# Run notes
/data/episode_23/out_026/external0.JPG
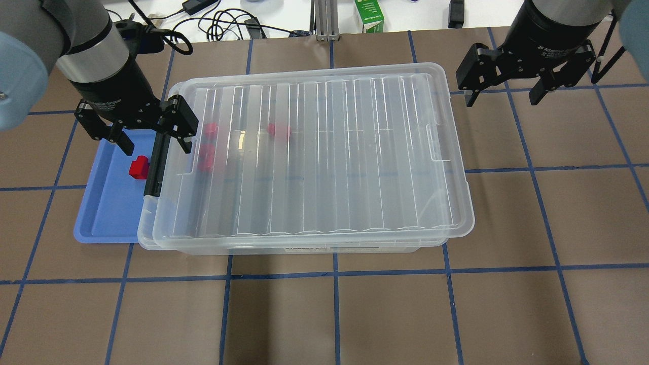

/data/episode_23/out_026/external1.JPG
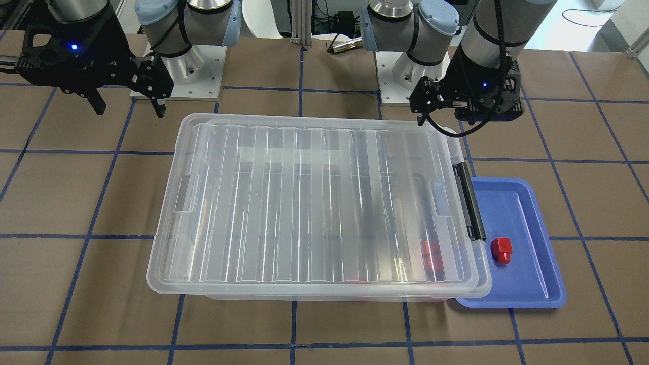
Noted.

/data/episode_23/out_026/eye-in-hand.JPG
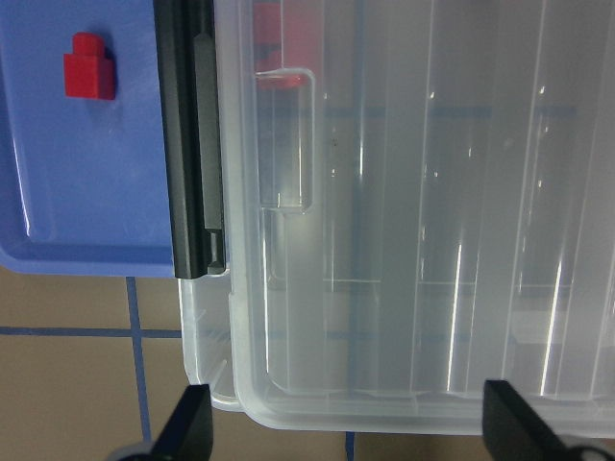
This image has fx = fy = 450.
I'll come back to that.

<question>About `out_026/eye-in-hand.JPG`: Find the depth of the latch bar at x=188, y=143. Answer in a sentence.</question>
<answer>Relative to the camera, the latch bar at x=188, y=143 sits at a depth of 268 mm.</answer>
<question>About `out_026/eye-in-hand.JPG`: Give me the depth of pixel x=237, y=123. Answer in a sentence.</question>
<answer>Pixel x=237, y=123 sits 263 mm from the camera.</answer>
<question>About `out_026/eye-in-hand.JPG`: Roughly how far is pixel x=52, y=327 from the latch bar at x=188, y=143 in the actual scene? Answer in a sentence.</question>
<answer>A string stretched from pixel x=52, y=327 to the latch bar at x=188, y=143 would measure 355 mm.</answer>
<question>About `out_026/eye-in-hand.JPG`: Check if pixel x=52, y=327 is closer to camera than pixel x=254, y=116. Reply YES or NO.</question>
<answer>NO</answer>
